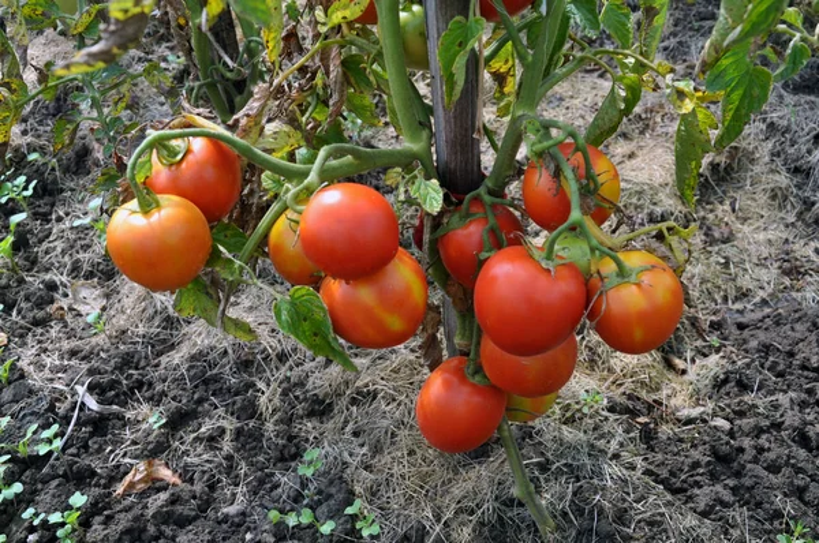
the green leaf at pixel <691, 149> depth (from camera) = 73.2 centimeters
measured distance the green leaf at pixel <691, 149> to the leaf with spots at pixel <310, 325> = 26.8 centimeters
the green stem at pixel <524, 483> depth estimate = 88.3 centimeters
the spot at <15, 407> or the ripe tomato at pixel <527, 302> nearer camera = the ripe tomato at pixel <527, 302>
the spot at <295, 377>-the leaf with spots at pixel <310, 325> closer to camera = the leaf with spots at pixel <310, 325>
